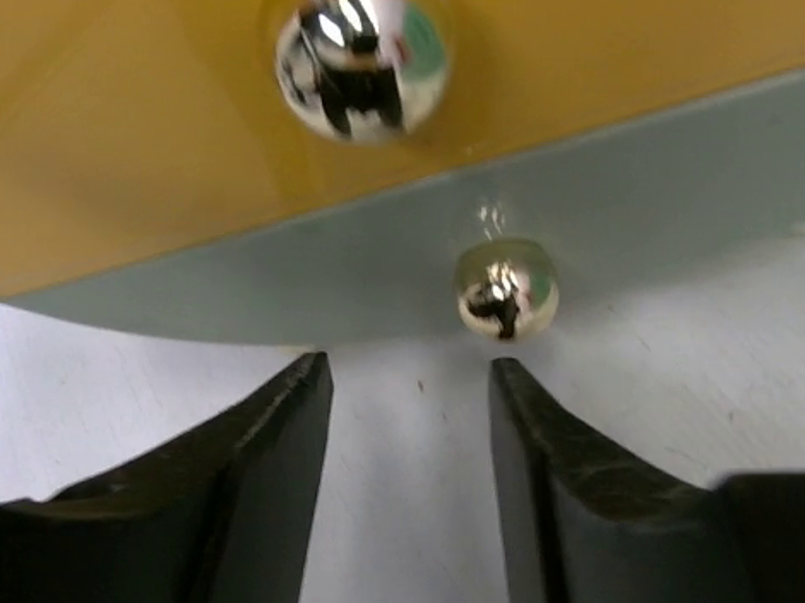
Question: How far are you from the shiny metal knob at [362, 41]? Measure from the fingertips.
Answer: ~8.5cm

